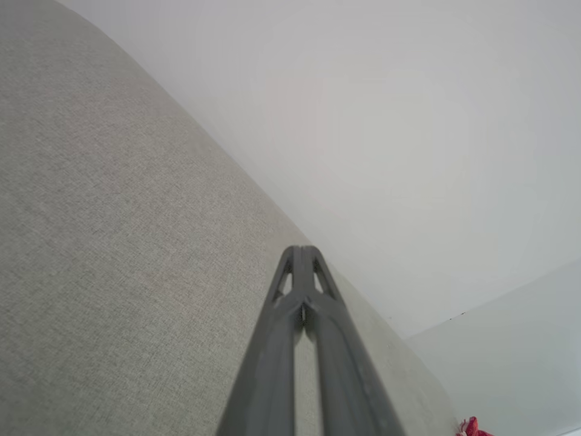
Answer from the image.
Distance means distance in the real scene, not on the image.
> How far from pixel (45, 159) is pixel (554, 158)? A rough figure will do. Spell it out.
Seven hundred eighty-five millimetres.
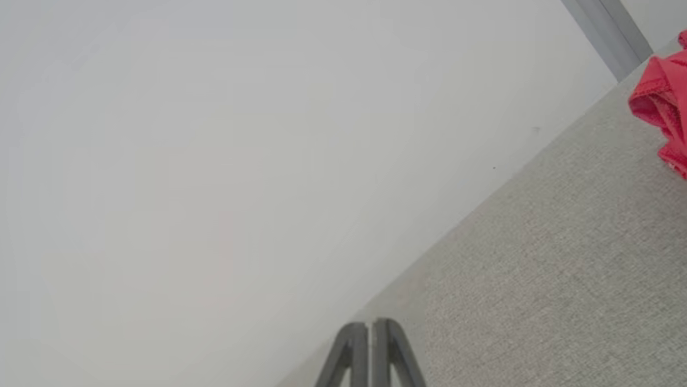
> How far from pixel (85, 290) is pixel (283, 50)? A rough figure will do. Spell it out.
Four hundred twelve millimetres.
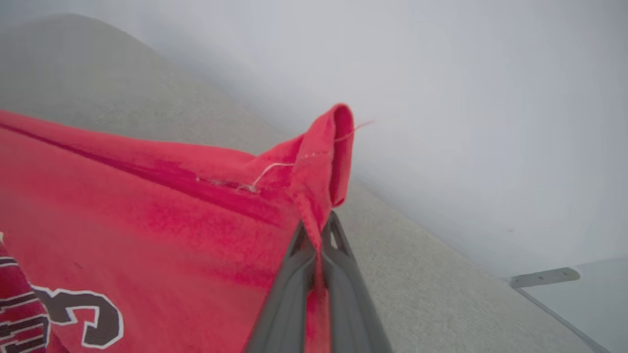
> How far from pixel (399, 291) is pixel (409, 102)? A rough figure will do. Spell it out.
Two hundred thirty-four millimetres.
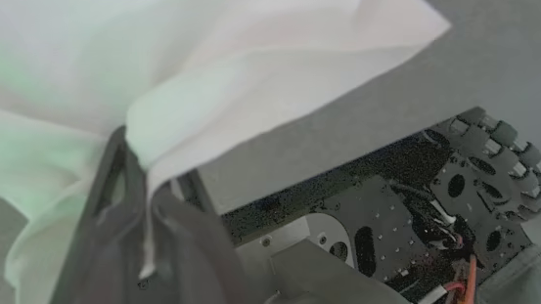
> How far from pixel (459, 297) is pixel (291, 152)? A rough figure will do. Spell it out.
Four hundred fifty-five millimetres.
